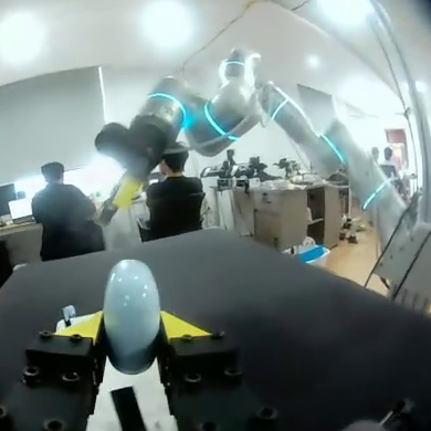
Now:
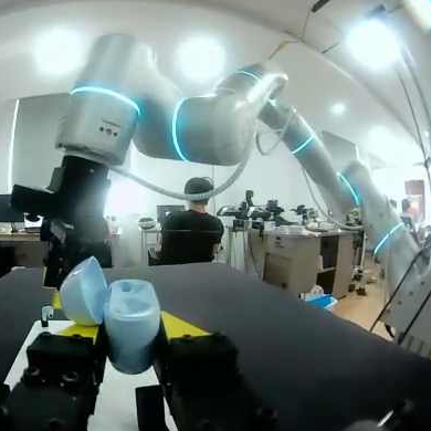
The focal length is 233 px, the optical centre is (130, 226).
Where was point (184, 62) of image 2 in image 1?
[149, 30]
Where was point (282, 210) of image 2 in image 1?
[265, 166]
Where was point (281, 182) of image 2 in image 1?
[260, 137]
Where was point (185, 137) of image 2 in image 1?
moved
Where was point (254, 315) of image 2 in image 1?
[257, 281]
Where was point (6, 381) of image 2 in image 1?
hidden
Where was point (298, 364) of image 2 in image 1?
[304, 325]
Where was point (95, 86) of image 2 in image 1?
moved
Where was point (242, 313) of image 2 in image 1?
[245, 280]
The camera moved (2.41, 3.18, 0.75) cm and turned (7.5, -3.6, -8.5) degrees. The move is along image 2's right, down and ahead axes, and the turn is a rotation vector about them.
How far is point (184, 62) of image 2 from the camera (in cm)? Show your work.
Match in image 1: (149, 30)
Lens distortion: too large to triangulate
Depth by eye ~ 193.7 cm
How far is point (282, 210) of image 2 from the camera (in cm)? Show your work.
Match in image 1: (265, 166)
Lens distortion: too large to triangulate
Depth by eye ~ 173.7 cm
